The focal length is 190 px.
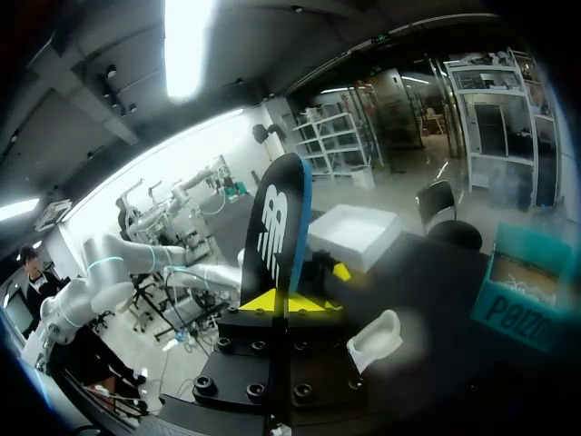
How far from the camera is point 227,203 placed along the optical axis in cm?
277.4

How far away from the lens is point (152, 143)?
366.5cm

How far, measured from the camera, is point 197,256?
329.4 centimetres

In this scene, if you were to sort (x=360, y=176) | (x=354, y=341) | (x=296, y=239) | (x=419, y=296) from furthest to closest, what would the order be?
(x=360, y=176), (x=419, y=296), (x=354, y=341), (x=296, y=239)

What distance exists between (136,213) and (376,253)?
2055mm

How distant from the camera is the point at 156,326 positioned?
188.3 centimetres

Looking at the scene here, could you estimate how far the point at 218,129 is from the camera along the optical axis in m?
4.340

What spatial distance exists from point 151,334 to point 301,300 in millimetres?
2839

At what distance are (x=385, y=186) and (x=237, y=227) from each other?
268.0 centimetres

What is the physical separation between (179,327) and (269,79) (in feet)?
18.595

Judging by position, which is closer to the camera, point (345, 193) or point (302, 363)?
point (302, 363)

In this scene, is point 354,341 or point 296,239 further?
point 354,341

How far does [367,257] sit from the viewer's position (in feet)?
2.097

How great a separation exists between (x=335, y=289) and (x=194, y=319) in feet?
5.960

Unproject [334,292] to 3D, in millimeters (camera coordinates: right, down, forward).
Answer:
(180, 258, 640)

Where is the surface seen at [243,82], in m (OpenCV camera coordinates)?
(-1.070, -3.637, 4.028)

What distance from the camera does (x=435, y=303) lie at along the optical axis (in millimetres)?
397

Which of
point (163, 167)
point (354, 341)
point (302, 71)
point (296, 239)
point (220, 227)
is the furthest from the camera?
point (163, 167)

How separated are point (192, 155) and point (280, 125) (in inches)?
96.26

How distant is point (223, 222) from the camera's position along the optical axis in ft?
6.399

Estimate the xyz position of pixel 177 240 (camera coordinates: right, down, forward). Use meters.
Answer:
(-2.096, 0.392, 3.344)

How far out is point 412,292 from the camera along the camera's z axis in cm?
48.2

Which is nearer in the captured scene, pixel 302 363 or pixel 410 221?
pixel 302 363
